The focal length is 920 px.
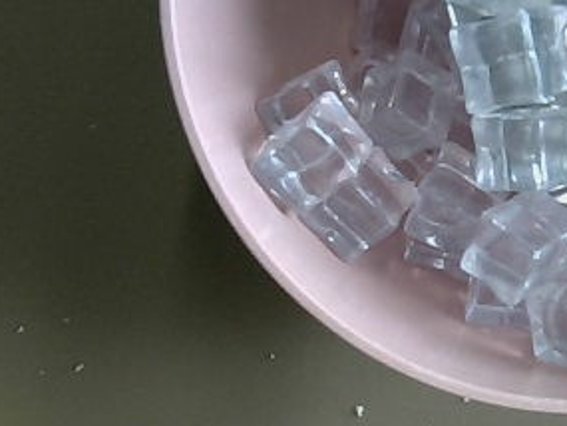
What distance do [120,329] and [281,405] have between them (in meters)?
0.062

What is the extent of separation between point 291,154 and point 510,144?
5.9 centimetres

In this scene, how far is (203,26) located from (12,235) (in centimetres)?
13.1

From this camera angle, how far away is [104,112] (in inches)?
13.02

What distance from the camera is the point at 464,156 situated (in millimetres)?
257

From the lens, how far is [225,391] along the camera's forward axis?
1.068ft

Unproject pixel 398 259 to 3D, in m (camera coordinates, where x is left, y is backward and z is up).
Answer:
(-0.035, -0.280, -0.014)

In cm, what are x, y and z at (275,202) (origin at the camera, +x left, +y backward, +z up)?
(0.2, -25.4, 0.3)

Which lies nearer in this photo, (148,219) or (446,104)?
(446,104)

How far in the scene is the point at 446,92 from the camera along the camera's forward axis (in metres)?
0.258

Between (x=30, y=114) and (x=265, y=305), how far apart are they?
104 mm

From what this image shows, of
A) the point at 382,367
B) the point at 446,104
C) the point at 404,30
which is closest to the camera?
the point at 446,104

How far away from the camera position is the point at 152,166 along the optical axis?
0.329 metres

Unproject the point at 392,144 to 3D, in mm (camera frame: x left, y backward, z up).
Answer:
(-31, -264, 20)

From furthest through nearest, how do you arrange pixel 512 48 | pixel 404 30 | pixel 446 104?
pixel 404 30
pixel 446 104
pixel 512 48

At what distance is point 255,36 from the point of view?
270 millimetres

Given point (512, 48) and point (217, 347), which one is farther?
point (217, 347)

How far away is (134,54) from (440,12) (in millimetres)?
127

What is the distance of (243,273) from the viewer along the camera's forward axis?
0.325m

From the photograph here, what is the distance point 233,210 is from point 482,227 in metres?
0.068

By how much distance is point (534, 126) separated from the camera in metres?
0.228

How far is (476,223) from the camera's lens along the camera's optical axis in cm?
25.2

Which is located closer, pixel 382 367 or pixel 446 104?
pixel 446 104
